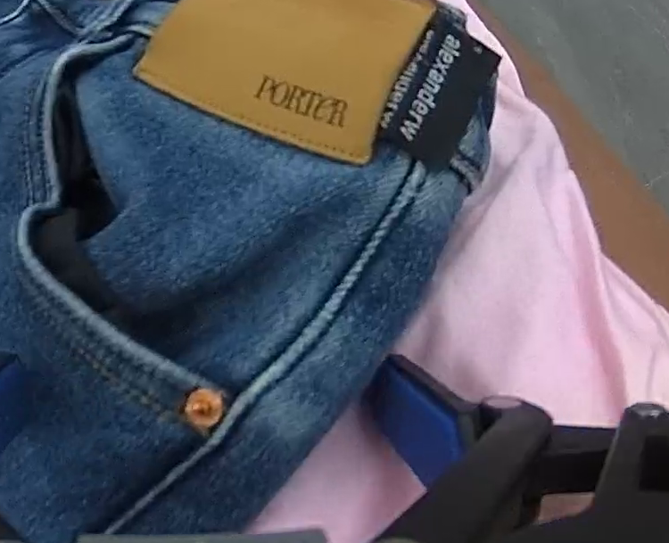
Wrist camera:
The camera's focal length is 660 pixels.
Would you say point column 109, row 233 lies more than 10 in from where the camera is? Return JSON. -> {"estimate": false}
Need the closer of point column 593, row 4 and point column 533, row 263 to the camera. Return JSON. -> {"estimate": "point column 533, row 263"}
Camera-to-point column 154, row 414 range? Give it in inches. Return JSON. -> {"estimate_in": 5.0}
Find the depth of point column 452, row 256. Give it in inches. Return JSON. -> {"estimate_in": 5.9}
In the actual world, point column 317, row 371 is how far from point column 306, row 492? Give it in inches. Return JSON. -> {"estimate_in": 1.0}
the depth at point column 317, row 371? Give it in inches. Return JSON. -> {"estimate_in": 5.1}
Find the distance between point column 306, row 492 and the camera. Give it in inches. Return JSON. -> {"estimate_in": 5.2}
